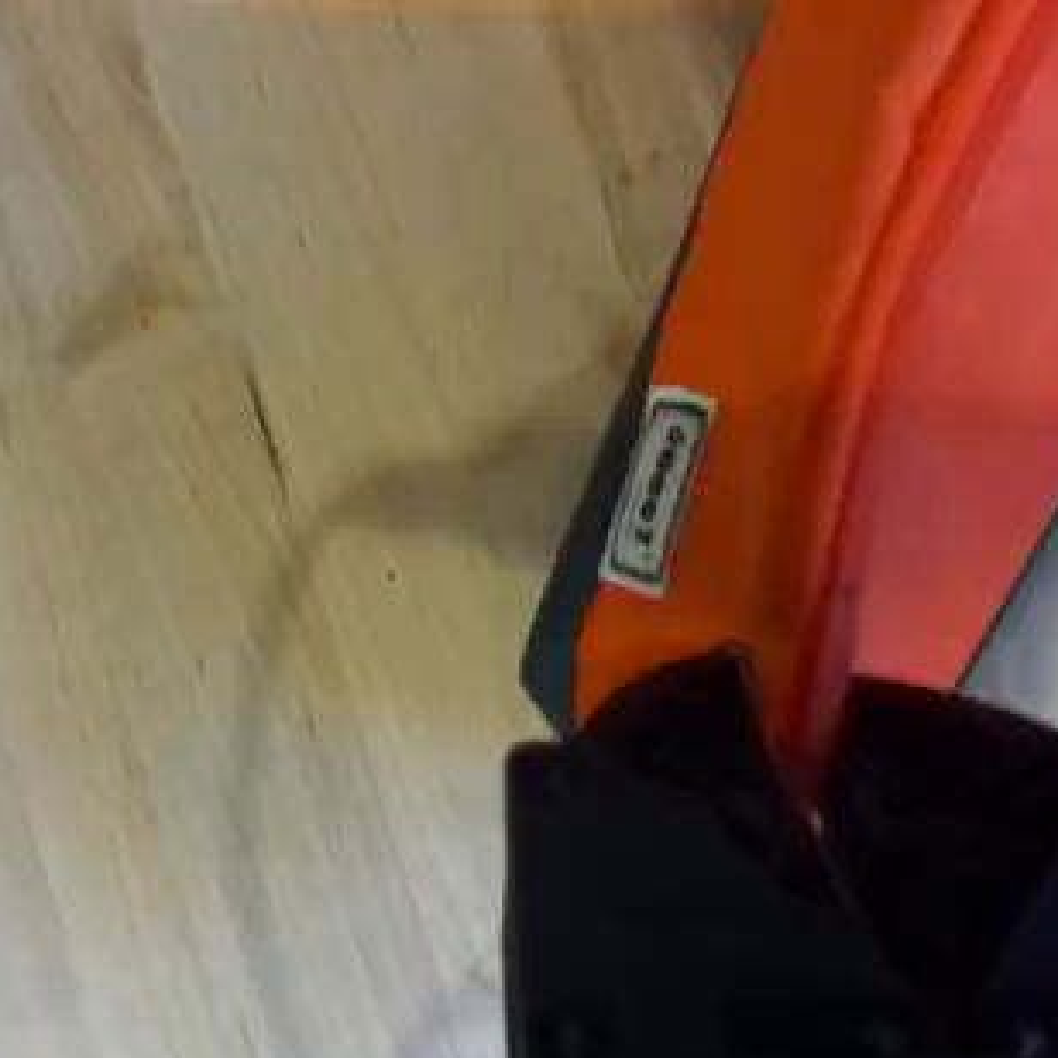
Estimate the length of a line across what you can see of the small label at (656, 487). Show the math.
Actual span ≈ 3.8 cm
Edge pixels: (628, 590), (684, 389)
Span in pixels = √((684 − 628)² + (590 − 389)²) = 209 px
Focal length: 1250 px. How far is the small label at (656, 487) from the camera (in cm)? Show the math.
Distance from the camera = focal length × actual span / span in pixels = 1250 × 3.8 / 209 = 22.7 cm
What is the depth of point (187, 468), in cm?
30.0
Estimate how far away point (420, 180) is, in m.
0.28
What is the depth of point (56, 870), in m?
0.31
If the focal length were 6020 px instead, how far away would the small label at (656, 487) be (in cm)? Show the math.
Distance from the camera = focal length × actual span / span in pixels = 6020 × 3.8 / 209 = 109.5 cm
